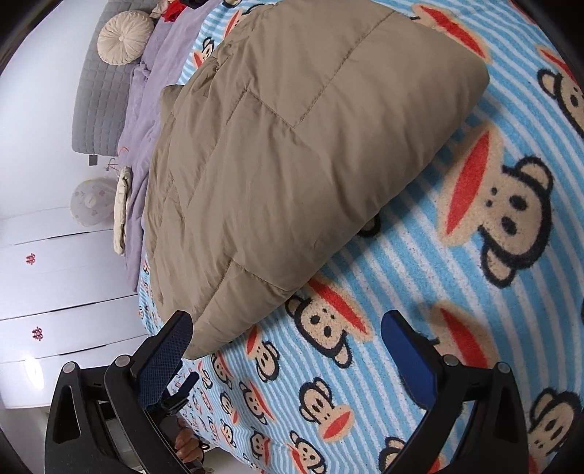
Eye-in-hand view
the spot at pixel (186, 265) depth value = 7 in
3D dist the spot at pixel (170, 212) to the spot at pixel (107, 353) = 75 in
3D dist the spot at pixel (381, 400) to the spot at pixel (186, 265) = 8 in
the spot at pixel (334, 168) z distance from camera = 4 in
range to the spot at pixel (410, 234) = 5 in
